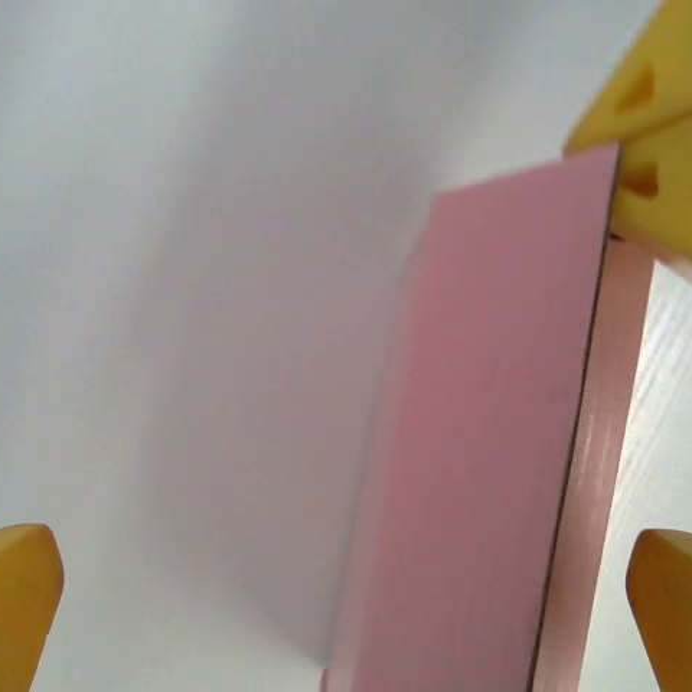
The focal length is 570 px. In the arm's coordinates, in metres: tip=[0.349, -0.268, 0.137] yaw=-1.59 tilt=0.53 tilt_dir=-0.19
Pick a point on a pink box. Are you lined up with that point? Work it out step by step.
Pink box: at (503, 378)
Spot straight below the gripper: (323, 458)
Error right in the picture ≈ 0.026 m
Error up in the picture ≈ 0.030 m
Picture right, in the arm's axes = (cos(yaw), sin(yaw)) = (cos(-1.59), sin(-1.59)) = (-0.019, -1.000)
Picture up, in the arm's axes = (-sin(yaw), cos(yaw)) = (1.000, -0.019)
Move = error right × picture right + error up × picture up = 0.026 × (-0.019, -1.000) + 0.030 × (1.000, -0.019) = (0.030, -0.027) m
Goal = tip + move = (0.349, -0.268) + (0.030, -0.027) = (0.379, -0.295) m
Distance to move = √(0.030² + (-0.027)²) = 0.040 m
Lined up (within 0.02 m)? 0.040 ≥ 0.02, so no
